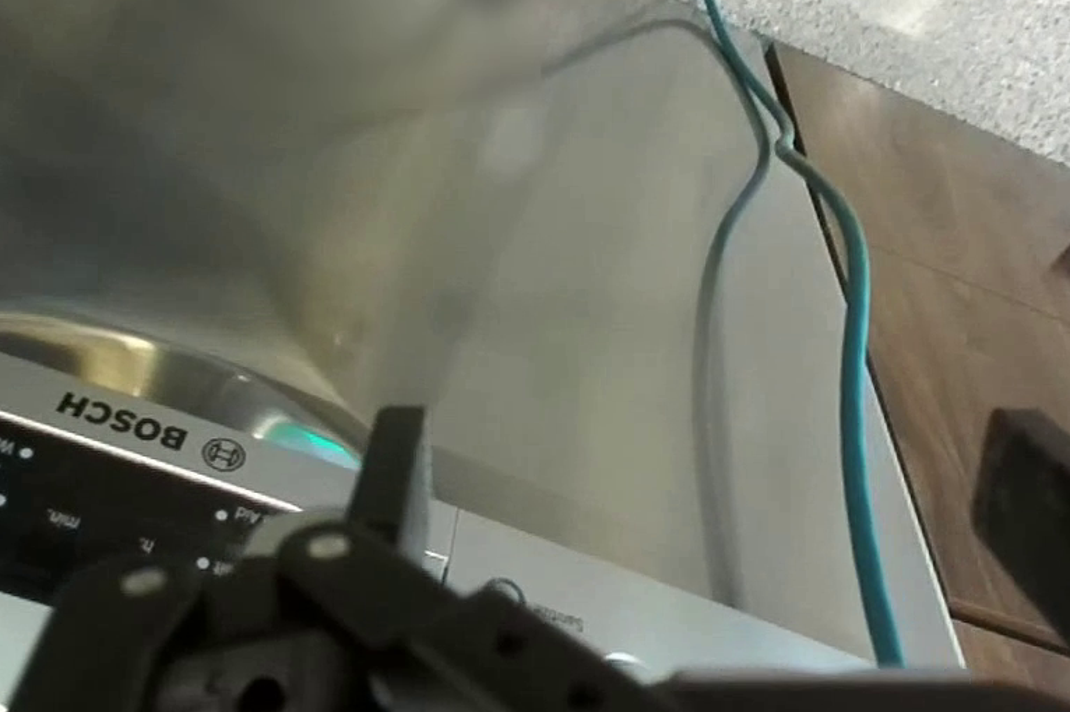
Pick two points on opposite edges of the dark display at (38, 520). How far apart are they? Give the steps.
Physical size ≈ 4.3 cm
Edges: (16, 595), (62, 440)
Size in the image = sqrt((62 - 16)^2 + (595 - 440)^2) = 162 px
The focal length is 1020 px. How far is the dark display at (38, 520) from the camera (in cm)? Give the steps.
Distance = focal length * physical size / size in the image = 1020 * 4.3 / 162 = 27.1 cm
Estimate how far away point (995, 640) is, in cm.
40.7
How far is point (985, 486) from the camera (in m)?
0.159
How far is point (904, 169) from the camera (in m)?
0.760
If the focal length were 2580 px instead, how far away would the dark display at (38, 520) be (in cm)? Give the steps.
Distance = focal length * physical size / size in the image = 2580 * 4.3 / 162 = 68.5 cm
